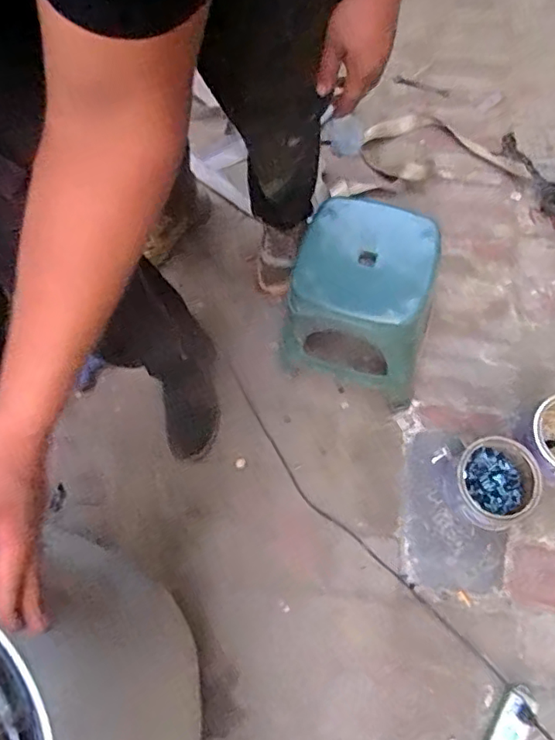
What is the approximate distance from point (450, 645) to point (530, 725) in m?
0.174

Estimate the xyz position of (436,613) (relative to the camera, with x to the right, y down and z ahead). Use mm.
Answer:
(313, 468, 1106)

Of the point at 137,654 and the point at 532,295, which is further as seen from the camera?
the point at 532,295

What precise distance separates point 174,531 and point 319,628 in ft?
1.124

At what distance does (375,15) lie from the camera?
1.969ft

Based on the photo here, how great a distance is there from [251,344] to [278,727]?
740mm

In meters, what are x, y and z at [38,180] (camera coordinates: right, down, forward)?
(-0.170, -0.137, 0.409)

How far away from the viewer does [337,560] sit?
115.3 centimetres

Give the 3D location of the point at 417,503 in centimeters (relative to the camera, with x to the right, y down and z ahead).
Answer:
(29.8, 27.5, 117.8)

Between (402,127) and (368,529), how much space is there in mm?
1044

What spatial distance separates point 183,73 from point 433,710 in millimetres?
1112

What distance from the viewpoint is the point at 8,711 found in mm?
467

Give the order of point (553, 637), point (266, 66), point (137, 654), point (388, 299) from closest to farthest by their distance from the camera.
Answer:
point (266, 66), point (137, 654), point (388, 299), point (553, 637)

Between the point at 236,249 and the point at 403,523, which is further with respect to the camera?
the point at 236,249

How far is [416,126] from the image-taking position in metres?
1.439

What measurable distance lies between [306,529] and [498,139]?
1168 millimetres

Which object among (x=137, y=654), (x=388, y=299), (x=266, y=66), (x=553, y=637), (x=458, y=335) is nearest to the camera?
(x=266, y=66)

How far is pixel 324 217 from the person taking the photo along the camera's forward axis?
1.007 metres

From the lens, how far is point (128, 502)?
1.202 meters

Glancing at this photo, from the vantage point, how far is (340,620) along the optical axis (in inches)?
43.71

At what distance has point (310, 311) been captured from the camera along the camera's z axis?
39.09 inches

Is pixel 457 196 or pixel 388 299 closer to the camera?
pixel 388 299

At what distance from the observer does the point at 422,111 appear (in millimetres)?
1574
